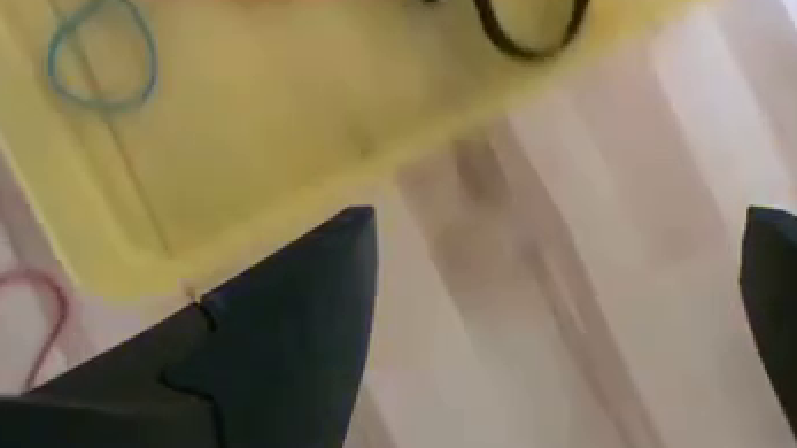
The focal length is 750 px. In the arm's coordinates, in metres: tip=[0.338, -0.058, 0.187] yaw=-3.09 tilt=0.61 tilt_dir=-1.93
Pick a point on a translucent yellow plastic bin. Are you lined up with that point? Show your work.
Translucent yellow plastic bin: pixel (320, 86)
Where the gripper would land if lowered straight down: (395, 262)
Offset right in the picture ≈ -0.032 m
Offset up in the picture ≈ 0.069 m
Picture right, in the arm's axes = (cos(yaw), sin(yaw)) = (cos(-3.09), sin(-3.09)) = (-0.999, -0.052)
Picture up, in the arm's axes = (-sin(yaw), cos(yaw)) = (0.052, -0.999)
Move = offset right · picture right + offset up · picture up = -0.032 · (-0.999, -0.052) + 0.069 · (0.052, -0.999) = (0.036, -0.067) m
Target = tip + move = (0.338, -0.058) + (0.036, -0.067) = (0.374, -0.125) m
Distance to move = √(0.036² + (-0.067)²) = 0.076 m
Lined up (within 0.02 m)? 0.076 ≥ 0.02, so no
